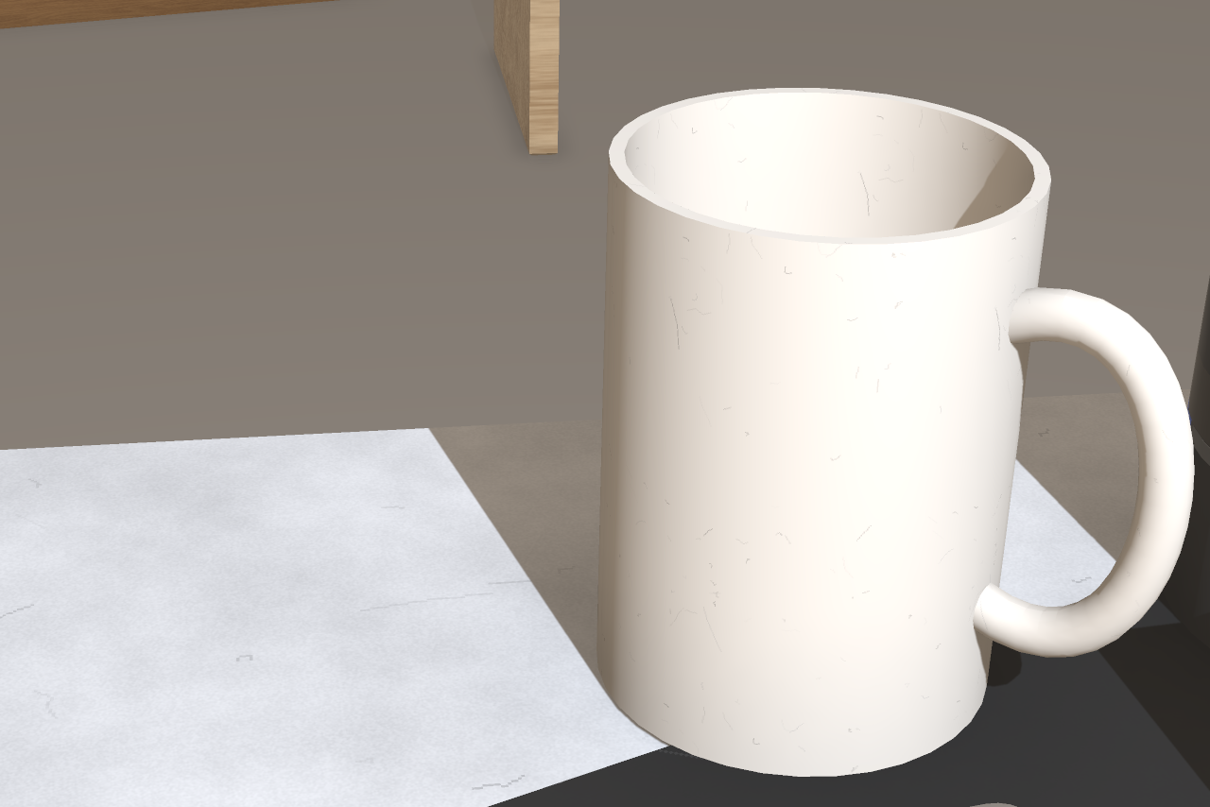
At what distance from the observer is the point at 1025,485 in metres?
0.523

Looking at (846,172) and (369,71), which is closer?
(846,172)

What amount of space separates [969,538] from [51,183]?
2.701 metres

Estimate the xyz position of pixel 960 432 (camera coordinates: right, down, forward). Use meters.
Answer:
(0.066, 0.005, 0.387)

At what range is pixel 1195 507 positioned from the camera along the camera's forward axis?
45.6 cm

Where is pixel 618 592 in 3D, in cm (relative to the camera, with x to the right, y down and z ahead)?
(0.3, 3.8, 42.2)

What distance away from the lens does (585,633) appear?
45.9cm

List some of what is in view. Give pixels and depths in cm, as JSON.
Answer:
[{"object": "mug", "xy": [838, 426], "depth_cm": 37.8}]

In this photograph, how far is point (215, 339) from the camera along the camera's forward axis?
2507 millimetres

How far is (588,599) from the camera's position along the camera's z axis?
472 millimetres

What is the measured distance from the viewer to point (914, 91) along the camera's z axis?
11.114 ft

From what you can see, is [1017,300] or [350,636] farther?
[350,636]

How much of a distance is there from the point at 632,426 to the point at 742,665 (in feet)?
0.167

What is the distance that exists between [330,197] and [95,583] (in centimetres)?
248.3

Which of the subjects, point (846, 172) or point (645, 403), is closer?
point (645, 403)

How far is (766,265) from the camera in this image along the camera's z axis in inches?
14.41

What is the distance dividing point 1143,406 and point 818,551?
65mm

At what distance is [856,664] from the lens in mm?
402
